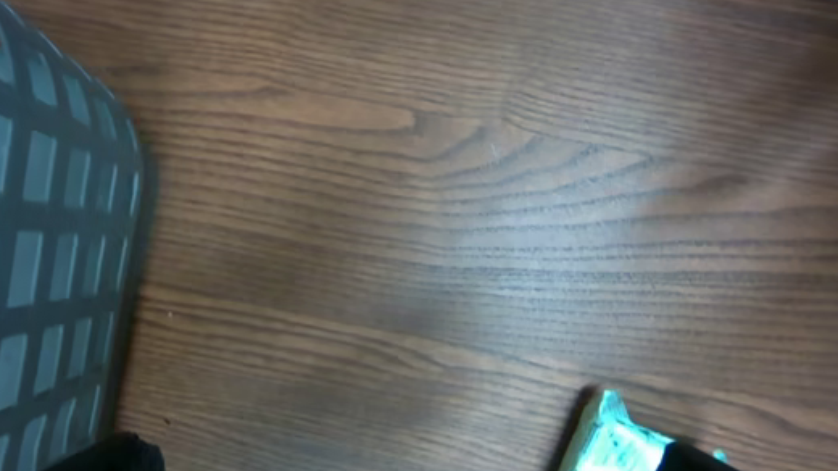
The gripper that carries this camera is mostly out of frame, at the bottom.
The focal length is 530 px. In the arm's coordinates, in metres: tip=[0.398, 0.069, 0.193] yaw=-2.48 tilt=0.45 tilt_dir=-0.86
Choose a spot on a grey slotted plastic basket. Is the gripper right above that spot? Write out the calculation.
Grey slotted plastic basket: at (20, 173)
Going straight down, the gripper lands at: (406, 340)
Offset right in the picture ≈ -0.122 m
Offset up in the picture ≈ 0.067 m
Picture right, in the arm's axes = (cos(yaw), sin(yaw)) = (cos(-2.48), sin(-2.48)) = (-0.789, -0.614)
Picture up, in the arm's axes = (-sin(yaw), cos(yaw)) = (0.614, -0.789)
Move = offset right × picture right + offset up × picture up = -0.122 × (-0.789, -0.614) + 0.067 × (0.614, -0.789) = (0.137, 0.022) m
New position = tip + move = (0.398, 0.069) + (0.137, 0.022) = (0.535, 0.091) m
Distance to move = √(0.137² + 0.022²) = 0.139 m
Lined up (within 0.02 m)? 0.139 ≥ 0.02, so no
